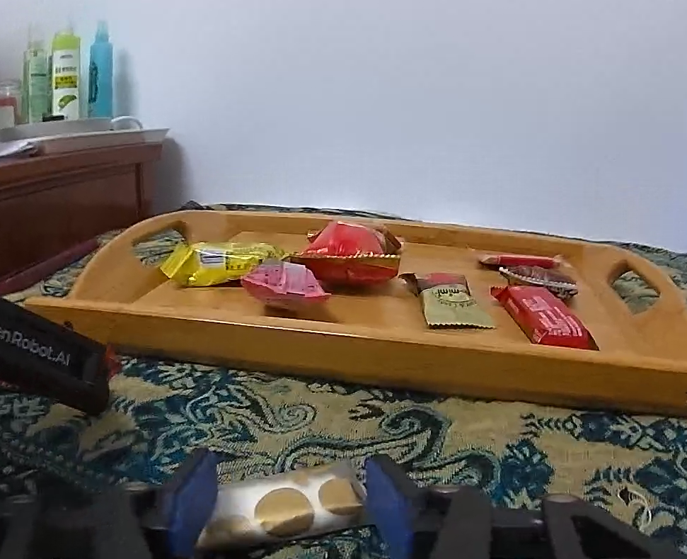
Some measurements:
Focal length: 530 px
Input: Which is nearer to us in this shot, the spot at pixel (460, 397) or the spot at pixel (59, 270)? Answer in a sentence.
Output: From the camera's viewpoint, the closer of the spot at pixel (460, 397) and the spot at pixel (59, 270) is the spot at pixel (460, 397).
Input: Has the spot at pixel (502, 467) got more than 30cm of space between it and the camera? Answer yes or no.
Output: No
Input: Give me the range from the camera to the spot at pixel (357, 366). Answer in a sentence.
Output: Looking through the camera, the spot at pixel (357, 366) is about 23.3cm away.
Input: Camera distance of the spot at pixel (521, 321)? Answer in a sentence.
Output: Along the camera's viewing axis, the spot at pixel (521, 321) is 28.0cm out.
